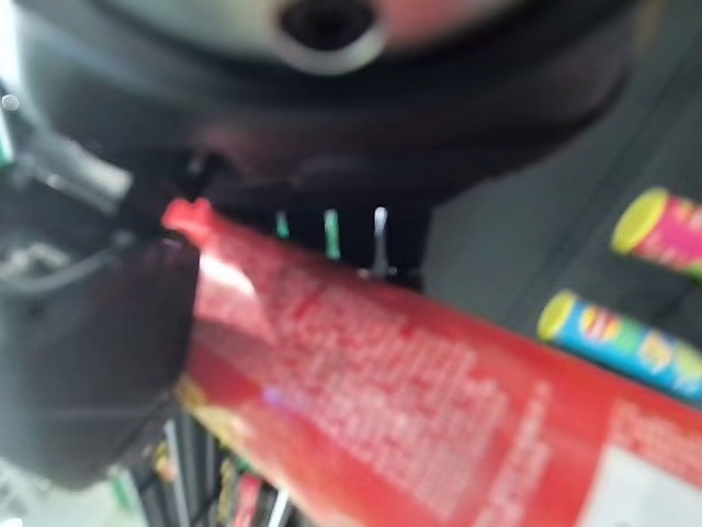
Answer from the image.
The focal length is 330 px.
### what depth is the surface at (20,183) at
6.6 cm

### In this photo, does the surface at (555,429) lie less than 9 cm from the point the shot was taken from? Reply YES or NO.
YES

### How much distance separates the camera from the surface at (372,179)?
6.6 cm

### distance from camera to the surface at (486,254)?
62.9 cm

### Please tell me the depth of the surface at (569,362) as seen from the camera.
7.8 cm

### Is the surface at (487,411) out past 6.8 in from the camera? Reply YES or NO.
NO

